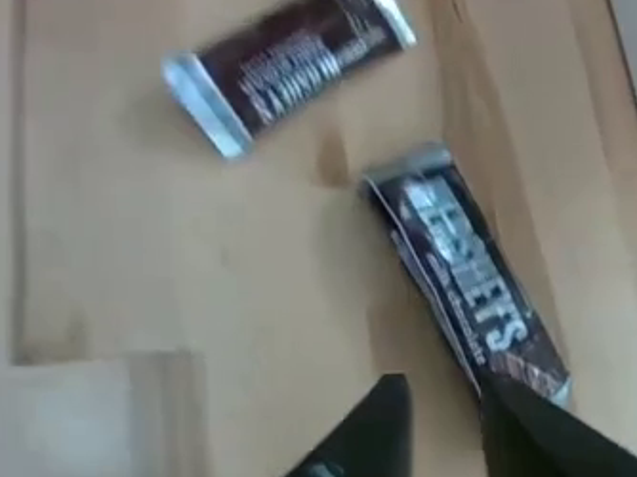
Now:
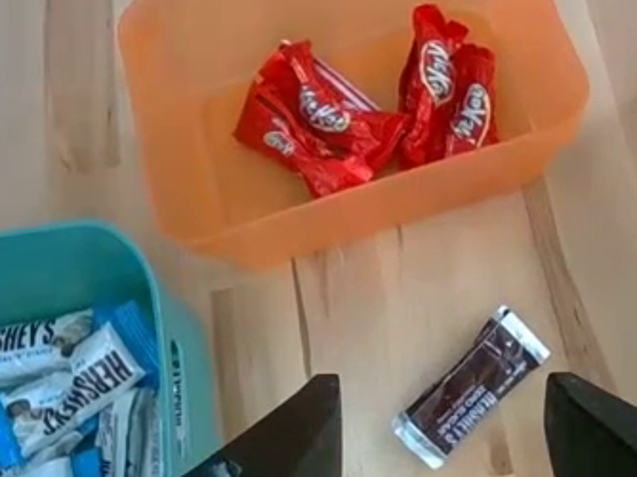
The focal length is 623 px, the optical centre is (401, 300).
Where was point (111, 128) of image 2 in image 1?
out of view
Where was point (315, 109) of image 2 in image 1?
out of view
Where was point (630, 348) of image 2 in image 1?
[519, 59]
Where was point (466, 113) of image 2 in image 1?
out of view
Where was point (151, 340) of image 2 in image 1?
out of view
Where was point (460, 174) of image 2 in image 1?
out of view
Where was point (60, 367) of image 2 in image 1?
out of view
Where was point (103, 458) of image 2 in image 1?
out of view
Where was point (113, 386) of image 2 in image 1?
out of view
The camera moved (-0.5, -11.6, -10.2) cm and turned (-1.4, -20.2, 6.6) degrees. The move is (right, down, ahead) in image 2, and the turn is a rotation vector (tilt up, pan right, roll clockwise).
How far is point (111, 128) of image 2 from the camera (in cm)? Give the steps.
Match in image 1: out of view, so can't triangulate
Depth ≈ 34.0 cm
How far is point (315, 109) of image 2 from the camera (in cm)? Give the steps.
Match in image 1: out of view, so can't triangulate
Depth ≈ 30.4 cm
